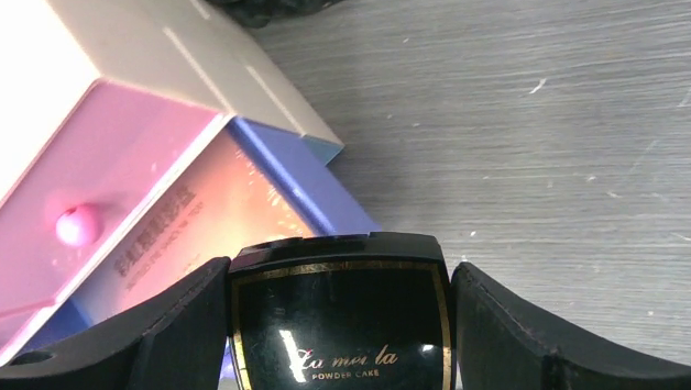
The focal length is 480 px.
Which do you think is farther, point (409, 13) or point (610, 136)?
point (409, 13)

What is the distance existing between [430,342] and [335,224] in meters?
0.097

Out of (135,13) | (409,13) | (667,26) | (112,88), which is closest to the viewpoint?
(112,88)

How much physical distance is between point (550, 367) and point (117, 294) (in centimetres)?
32.4

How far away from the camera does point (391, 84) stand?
36.3 cm

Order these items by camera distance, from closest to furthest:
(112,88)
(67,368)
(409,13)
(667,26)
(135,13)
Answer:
1. (67,368)
2. (112,88)
3. (135,13)
4. (667,26)
5. (409,13)

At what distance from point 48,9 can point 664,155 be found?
13.32 inches

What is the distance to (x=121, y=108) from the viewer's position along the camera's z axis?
0.562 ft

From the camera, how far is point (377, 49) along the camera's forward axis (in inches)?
14.44

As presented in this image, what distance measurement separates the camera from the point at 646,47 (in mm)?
307

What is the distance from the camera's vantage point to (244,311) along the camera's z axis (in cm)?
13.2

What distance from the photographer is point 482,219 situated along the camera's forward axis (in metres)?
0.342

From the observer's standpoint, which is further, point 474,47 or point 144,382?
point 474,47

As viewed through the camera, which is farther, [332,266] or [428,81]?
[428,81]

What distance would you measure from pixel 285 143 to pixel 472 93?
15.9 centimetres

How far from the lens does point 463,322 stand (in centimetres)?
11.9

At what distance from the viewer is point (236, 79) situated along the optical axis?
27.0 centimetres

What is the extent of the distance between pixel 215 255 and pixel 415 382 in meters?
0.196

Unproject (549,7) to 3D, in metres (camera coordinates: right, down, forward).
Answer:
(0.140, -0.129, 0.327)

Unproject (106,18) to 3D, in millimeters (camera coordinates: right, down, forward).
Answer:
(-93, -69, 187)

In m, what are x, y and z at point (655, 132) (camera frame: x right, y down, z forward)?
(0.201, -0.041, 0.306)

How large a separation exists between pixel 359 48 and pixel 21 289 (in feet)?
0.892

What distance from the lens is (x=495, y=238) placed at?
339mm
